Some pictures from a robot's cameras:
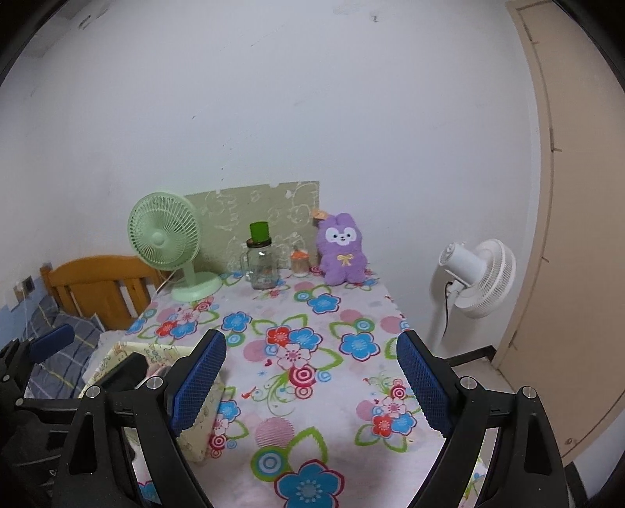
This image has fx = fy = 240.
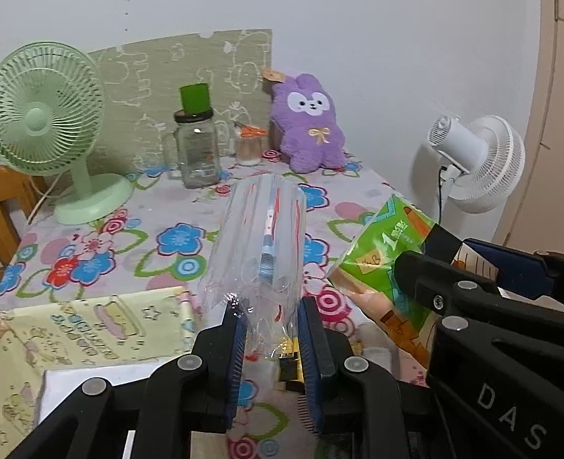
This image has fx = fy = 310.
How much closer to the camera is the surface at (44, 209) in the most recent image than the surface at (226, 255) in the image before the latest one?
27 cm

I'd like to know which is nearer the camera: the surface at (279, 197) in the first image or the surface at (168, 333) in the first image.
the surface at (168, 333) in the first image

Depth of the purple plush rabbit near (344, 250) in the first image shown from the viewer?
about 67 cm

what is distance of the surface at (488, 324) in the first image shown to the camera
about 104 cm

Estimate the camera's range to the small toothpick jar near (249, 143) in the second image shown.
about 61 cm

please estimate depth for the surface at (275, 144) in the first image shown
about 66 cm

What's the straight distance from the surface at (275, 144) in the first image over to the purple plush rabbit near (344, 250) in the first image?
about 38 cm

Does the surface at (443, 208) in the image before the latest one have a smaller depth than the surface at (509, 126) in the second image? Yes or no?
no

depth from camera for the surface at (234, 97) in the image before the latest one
about 58 cm

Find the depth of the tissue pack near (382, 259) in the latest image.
about 14 cm

